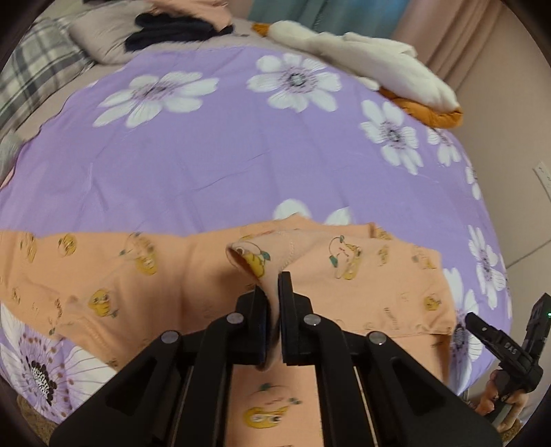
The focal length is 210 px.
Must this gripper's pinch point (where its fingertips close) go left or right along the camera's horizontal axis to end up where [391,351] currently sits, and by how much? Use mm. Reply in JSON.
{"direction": "right", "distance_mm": 40}

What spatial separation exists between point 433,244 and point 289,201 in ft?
0.936

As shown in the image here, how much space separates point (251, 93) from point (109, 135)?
0.952ft

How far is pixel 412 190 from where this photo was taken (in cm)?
37.8

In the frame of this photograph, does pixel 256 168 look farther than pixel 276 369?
Yes

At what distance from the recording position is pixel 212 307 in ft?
0.518

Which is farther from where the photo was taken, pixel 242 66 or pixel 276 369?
pixel 242 66

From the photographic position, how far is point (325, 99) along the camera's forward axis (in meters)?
0.430

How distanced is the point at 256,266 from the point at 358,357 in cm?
6.5

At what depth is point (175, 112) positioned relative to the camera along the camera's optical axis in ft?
0.940

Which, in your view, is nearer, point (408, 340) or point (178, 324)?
point (178, 324)

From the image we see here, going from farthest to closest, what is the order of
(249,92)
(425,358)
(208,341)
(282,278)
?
(249,92) > (425,358) > (282,278) > (208,341)

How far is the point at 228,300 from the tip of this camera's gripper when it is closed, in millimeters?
60

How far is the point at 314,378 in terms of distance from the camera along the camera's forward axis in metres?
0.146

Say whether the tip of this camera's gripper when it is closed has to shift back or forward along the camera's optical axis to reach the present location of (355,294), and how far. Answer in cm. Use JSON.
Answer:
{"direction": "forward", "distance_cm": 5.0}

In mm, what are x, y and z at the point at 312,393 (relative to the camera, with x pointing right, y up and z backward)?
(31, -145, -137)

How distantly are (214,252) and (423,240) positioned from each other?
0.332 meters

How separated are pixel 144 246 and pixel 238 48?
0.539 meters

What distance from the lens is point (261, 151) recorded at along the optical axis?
0.949 ft

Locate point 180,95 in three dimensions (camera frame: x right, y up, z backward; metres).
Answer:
(-0.182, 0.246, -0.318)

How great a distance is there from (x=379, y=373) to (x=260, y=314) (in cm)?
5.3

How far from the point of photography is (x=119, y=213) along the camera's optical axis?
0.577 ft

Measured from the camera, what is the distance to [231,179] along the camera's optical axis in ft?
0.801

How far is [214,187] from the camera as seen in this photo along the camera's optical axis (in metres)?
0.230

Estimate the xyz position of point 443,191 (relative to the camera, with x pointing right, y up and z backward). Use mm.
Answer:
(460, 92, -445)

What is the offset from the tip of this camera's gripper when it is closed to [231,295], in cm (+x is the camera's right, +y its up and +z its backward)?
(-3.8, -2.5, -3.8)

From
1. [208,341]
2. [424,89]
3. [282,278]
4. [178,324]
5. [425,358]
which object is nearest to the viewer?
[208,341]
